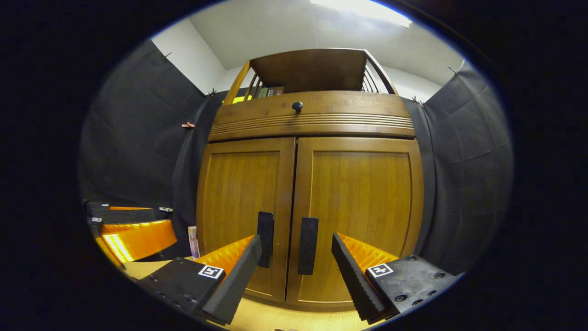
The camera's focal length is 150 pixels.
Which is more close to camera, the surface at [232, 121] or the surface at [318, 248]? surface at [318, 248]
Can you tell how far the upright black handles at [308, 246] is from the camera? (in cm) 22.9
How far is the surface at [349, 232] from where the picture was taken? (in cm) 24.3
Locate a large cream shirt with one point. No large cream shirt in this image
